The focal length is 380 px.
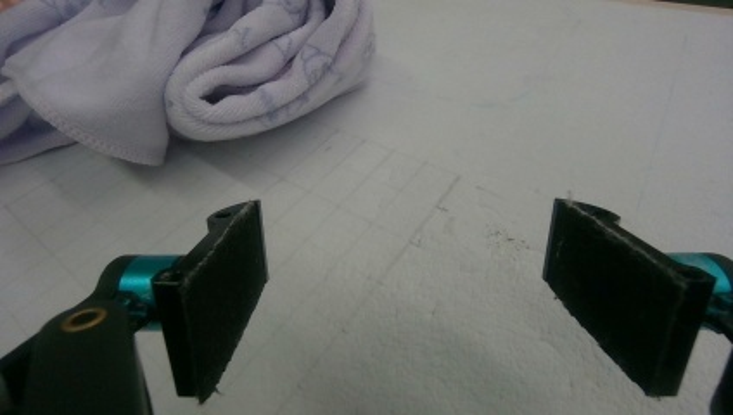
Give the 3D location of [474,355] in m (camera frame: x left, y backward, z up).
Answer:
(-0.037, -0.127, -0.050)

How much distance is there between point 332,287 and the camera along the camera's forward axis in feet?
0.493

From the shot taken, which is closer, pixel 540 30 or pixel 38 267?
pixel 38 267

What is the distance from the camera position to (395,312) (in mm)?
141

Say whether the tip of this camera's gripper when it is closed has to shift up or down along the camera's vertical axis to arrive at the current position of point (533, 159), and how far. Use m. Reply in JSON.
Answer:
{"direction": "up", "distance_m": 0.033}

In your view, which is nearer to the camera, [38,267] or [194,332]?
[194,332]

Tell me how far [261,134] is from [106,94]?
79 millimetres

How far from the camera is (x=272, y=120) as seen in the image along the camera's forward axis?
198mm

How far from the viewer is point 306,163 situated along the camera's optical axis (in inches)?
8.06

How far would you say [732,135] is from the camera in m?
0.189

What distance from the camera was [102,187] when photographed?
206 mm

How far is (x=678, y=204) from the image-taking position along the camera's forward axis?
0.163 m

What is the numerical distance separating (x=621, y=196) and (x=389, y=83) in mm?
152

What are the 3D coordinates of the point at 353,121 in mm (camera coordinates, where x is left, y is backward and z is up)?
(7, -227, 52)

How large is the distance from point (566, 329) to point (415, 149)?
0.113 m

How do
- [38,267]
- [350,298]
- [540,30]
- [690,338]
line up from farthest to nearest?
1. [540,30]
2. [38,267]
3. [350,298]
4. [690,338]

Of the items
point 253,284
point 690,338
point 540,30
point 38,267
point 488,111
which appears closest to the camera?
point 690,338

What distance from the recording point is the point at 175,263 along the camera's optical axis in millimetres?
72

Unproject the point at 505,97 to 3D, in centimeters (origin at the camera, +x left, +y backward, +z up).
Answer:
(-8.7, -23.0, 6.8)

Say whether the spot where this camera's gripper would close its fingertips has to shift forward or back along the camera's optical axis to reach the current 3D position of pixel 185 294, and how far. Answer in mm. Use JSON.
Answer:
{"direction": "back", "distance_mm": 47}

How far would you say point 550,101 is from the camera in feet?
0.732

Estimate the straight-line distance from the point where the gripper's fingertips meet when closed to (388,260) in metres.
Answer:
0.046

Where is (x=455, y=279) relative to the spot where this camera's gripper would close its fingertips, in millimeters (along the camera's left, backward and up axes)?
(-27, -36, -20)

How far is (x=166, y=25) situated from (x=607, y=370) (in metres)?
0.232

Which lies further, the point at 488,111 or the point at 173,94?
the point at 488,111

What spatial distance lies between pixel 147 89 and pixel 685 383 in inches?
9.44

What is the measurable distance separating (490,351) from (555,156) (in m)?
0.112
